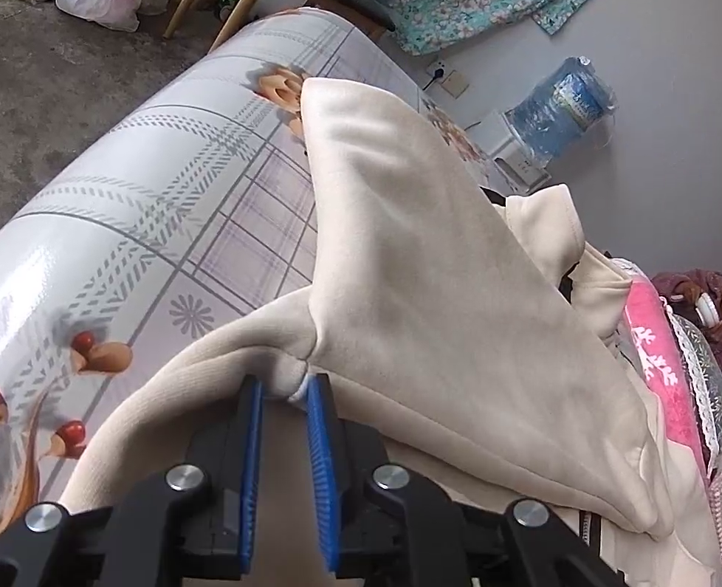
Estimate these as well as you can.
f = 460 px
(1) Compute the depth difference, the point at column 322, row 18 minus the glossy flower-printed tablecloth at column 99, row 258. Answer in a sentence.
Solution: How much farther the point at column 322, row 18 is than the glossy flower-printed tablecloth at column 99, row 258 from the camera: 29.3 centimeters.
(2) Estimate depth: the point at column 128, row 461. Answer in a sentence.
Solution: The point at column 128, row 461 is at a depth of 8.8 centimeters.
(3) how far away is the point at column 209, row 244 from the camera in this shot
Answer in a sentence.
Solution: Seen from the camera, the point at column 209, row 244 lies at a depth of 15.0 centimeters.
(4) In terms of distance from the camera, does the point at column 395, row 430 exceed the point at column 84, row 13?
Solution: No.
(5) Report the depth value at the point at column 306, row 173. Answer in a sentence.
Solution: The scene depth at the point at column 306, row 173 is 21.4 centimeters.
